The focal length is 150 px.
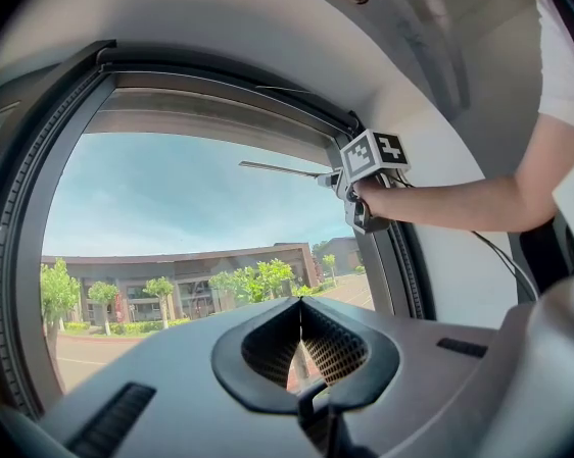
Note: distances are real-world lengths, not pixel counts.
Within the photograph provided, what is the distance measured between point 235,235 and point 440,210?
405 mm

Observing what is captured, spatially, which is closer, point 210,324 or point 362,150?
point 210,324

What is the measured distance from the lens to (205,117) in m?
0.362

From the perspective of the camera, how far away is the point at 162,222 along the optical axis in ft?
0.968

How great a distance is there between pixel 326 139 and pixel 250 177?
38.1 centimetres

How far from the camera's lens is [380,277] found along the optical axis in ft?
1.437

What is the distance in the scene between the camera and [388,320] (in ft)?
0.209

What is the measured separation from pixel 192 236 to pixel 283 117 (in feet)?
1.527

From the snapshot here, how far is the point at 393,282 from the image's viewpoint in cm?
38.8

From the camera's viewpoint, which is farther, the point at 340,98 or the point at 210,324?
the point at 340,98

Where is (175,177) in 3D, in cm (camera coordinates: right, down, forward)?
(-27.1, -12.0, 31.9)

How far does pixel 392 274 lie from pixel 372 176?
0.328m

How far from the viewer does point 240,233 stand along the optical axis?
37.8 centimetres

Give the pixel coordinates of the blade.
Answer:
(282, 169)

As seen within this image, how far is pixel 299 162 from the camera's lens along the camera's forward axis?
51.5 centimetres

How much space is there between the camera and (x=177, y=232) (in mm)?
309

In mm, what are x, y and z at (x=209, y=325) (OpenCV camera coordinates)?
(-39, 49, 67)

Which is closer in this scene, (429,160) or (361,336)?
(361,336)
